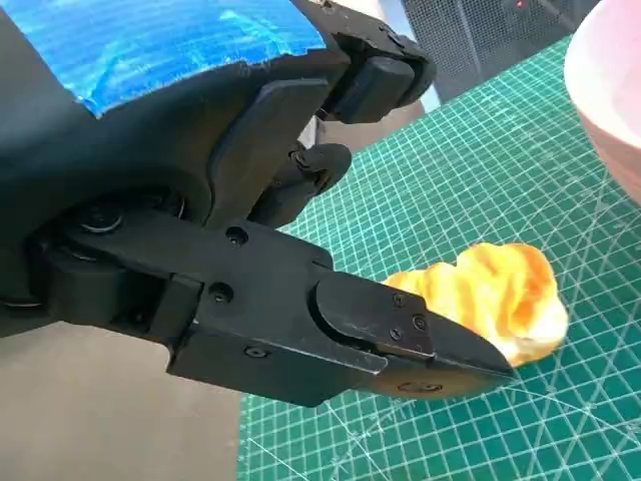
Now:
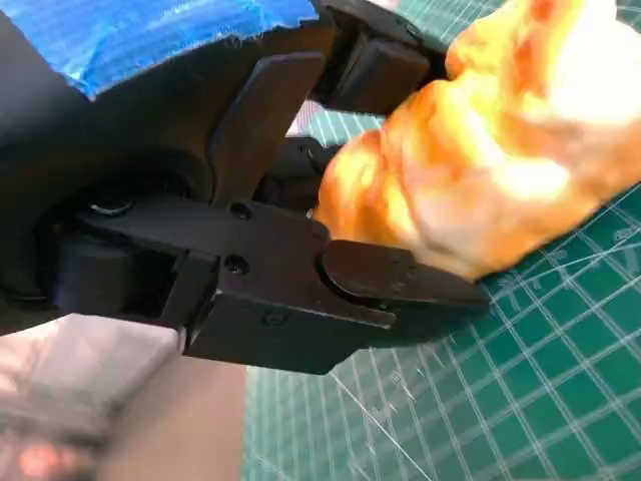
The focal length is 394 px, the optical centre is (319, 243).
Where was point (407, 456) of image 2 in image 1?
[376, 467]
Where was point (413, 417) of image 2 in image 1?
[382, 446]
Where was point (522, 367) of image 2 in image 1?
[450, 436]
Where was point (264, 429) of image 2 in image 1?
[261, 424]
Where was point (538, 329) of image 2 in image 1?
[462, 420]
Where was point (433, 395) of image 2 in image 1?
[397, 437]
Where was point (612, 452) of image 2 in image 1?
out of view
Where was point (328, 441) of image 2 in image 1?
[318, 445]
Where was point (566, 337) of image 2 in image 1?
[475, 428]
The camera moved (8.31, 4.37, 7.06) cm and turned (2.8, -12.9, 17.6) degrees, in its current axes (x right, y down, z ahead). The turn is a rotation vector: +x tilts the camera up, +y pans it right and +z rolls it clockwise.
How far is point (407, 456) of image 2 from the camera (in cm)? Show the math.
In image 1: (376, 467)
Lens distortion: small
Without the rotation = (376, 467) rotated by (-2.8, 12.9, -17.6) degrees = (551, 467)
Parallax in x = 551 − 407 = 144 px
Pixels from centre = 551 − 319 = 232 px
Depth = (focal length × move right − pixels from centre × move ahead) ÷ parallax = (394 × 8.31 − 232 × 7.06) ÷ 144 = (3274.14 − 1637.92) ÷ 144 = 1636.22 ÷ 144 = 11.4 cm
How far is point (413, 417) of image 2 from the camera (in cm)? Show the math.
In image 1: (382, 446)
Lens distortion: small
Without the rotation = (382, 446) rotated by (-2.8, 12.9, -17.6) degrees = (550, 443)
Parallax in x = 550 − 413 = 137 px
Pixels from centre = 550 − 319 = 231 px
Depth = (focal length × move right − pixels from centre × move ahead) ÷ parallax = (394 × 8.31 − 231 × 7.06) ÷ 137 = (3274.14 − 1630.86) ÷ 137 = 1643.28 ÷ 137 = 12.0 cm
